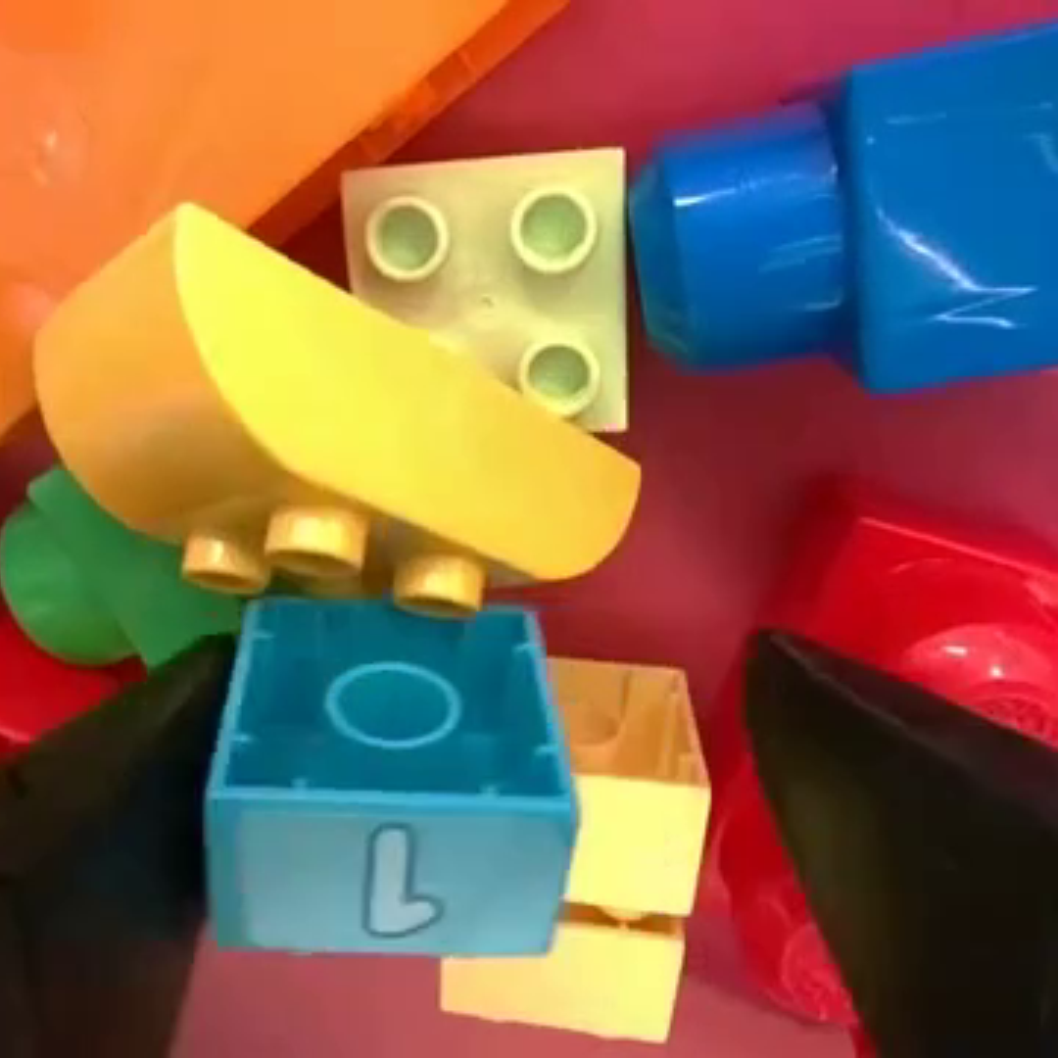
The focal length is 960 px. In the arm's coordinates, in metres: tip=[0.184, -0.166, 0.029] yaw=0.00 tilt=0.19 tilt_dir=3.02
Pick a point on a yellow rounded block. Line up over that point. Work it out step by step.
Yellow rounded block: pixel (263, 415)
Going straight down, the gripper lands at: (513, 689)
Gap right in the picture ≈ -0.021 m
Gap up in the picture ≈ 0.035 m
Picture right, in the arm's axes = (cos(yaw), sin(yaw)) = (cos(0.00), sin(0.00)) = (1.000, 0.000)
Picture up, in the arm's axes = (-sin(yaw), cos(yaw)) = (0.000, 1.000)
Move = gap right × picture right + gap up × picture up = -0.021 × (1.000, 0.000) + 0.035 × (0.000, 1.000) = (-0.021, 0.035) m
New position = tip + move = (0.184, -0.166) + (-0.021, 0.035) = (0.163, -0.131) m
Distance to move = √((-0.021)² + 0.035²) = 0.041 m
Lined up before moving (within 0.02 m)? 0.041 ≥ 0.02, so no
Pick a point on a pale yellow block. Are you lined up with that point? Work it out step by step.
Pale yellow block: pixel (642, 777)
Going straight down, the gripper lands at: (513, 689)
Gap right in the picture ≈ 0.015 m
Gap up in the picture ≈ -0.014 m
Picture right, in the arm's axes = (cos(yaw), sin(yaw)) = (cos(0.00), sin(0.00)) = (1.000, 0.000)
Picture up, in the arm's axes = (-sin(yaw), cos(yaw)) = (0.000, 1.000)
Move = gap right × picture right + gap up × picture up = 0.015 × (1.000, 0.000) + (-0.014) × (0.000, 1.000) = (0.015, -0.014) m
New position = tip + move = (0.184, -0.166) + (0.015, -0.014) = (0.199, -0.180) m
Distance to move = √(0.015² + (-0.014)²) = 0.021 m
Lined up (within 0.02 m)? 0.021 ≥ 0.02, so no
